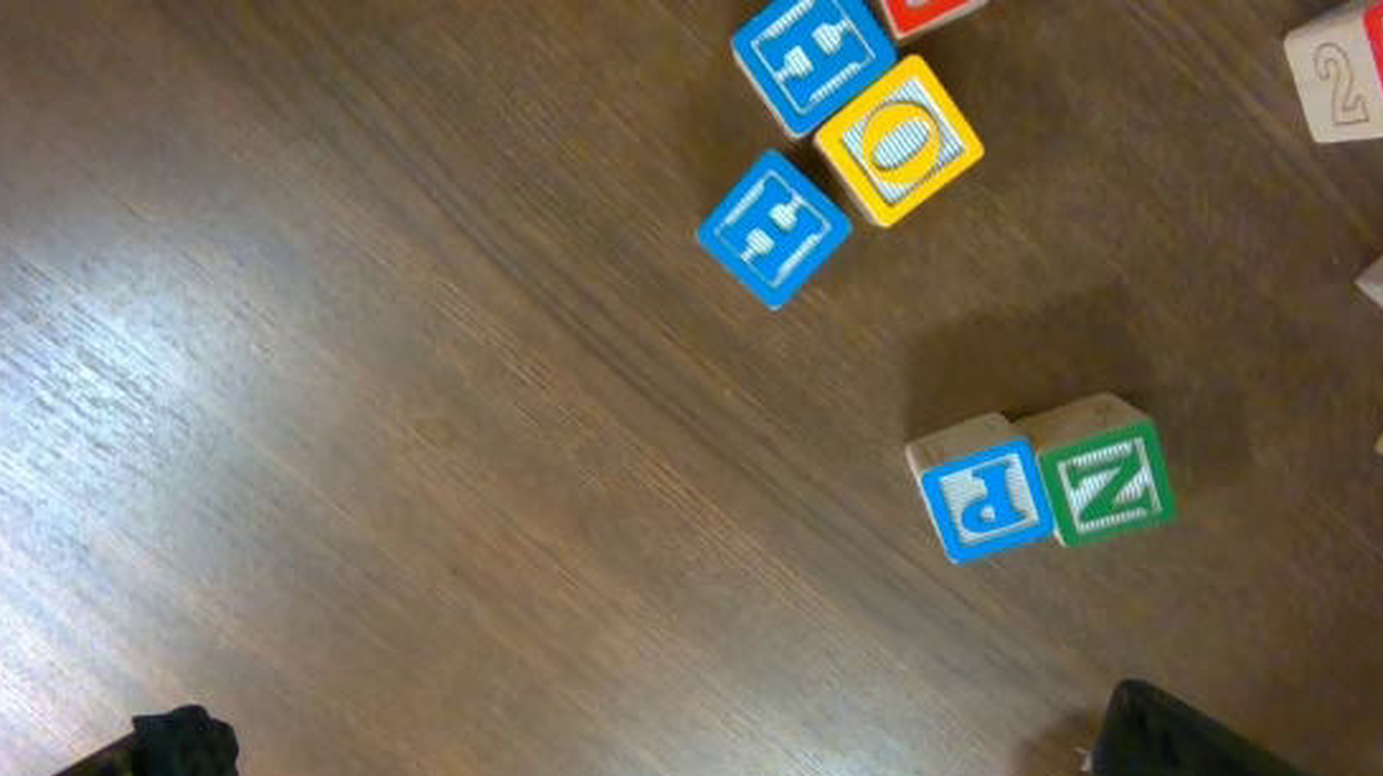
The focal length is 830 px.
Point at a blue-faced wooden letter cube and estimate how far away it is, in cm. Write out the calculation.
Pixel: (772, 232)
Edge pixels: (735, 272), (814, 186)
Size in the image = √((814 - 735)² + (272 - 186)²) = 117 px
True size ≈ 2.9 cm
Depth = focal length · true size / size in the image = 830 · 2.9 / 117 = 20.6 cm
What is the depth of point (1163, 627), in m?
0.260
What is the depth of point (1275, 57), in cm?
21.1
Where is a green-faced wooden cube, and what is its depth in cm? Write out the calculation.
Pixel: (1092, 439)
Edge pixels: (1078, 401), (1122, 533)
Size in the image = √((1122 - 1078)² + (533 - 401)²) = 139 px
True size ≈ 4.0 cm
Depth = focal length · true size / size in the image = 830 · 4.0 / 139 = 23.9 cm
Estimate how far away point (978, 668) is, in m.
0.275
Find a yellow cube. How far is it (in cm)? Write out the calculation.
Pixel: (902, 143)
Edge pixels: (863, 94), (936, 191)
Size in the image = √((936 - 863)² + (191 - 94)²) = 121 px
True size ≈ 3.0 cm
Depth = focal length · true size / size in the image = 830 · 3.0 / 121 = 20.6 cm
